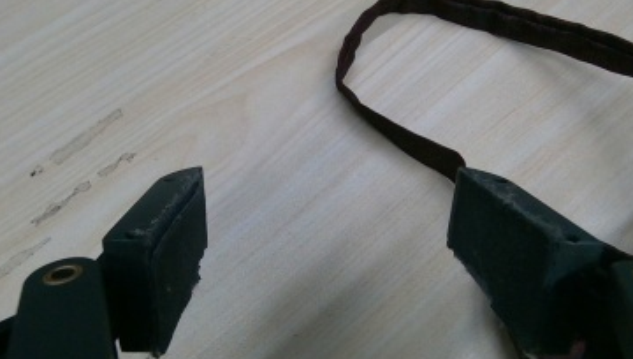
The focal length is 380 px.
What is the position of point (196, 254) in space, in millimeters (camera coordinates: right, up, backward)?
(-29, -18, -90)

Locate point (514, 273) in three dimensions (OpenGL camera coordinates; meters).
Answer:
(0.040, -0.019, -0.080)

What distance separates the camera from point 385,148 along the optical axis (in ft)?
0.532

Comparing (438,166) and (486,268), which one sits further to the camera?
(438,166)

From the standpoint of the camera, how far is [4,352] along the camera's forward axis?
5.9cm

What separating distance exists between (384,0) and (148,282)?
0.174 m

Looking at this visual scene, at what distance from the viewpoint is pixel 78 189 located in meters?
0.164

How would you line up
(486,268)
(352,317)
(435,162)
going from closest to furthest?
(486,268) < (352,317) < (435,162)

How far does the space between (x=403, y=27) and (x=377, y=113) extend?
0.188 feet

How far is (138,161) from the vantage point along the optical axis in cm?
16.7

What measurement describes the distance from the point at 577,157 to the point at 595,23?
0.246ft

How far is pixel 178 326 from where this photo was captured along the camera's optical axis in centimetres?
13.8

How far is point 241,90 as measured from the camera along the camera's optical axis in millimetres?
180

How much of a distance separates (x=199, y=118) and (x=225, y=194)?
0.042 m

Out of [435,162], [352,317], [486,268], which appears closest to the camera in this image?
[486,268]

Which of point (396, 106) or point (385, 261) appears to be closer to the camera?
point (385, 261)

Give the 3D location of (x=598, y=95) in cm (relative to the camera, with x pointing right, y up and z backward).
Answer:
(12.0, 3.6, -16.7)

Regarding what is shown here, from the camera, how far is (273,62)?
0.185 metres

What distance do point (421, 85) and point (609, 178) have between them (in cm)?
8.1

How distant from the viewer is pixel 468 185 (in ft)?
0.308

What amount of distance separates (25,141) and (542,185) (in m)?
0.231

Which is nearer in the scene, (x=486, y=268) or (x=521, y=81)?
(x=486, y=268)

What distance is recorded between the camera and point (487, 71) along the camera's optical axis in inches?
6.91
